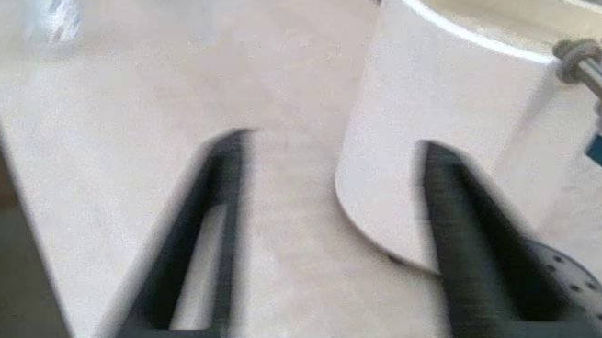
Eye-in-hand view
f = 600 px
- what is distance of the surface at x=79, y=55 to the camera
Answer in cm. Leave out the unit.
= 79.2
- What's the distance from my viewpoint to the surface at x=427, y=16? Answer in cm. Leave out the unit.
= 46.0
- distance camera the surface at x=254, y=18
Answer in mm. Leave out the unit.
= 970
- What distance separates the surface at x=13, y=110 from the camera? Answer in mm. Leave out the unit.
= 672
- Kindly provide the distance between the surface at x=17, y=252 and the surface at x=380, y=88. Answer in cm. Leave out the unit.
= 122.1
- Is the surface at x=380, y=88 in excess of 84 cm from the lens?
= No.
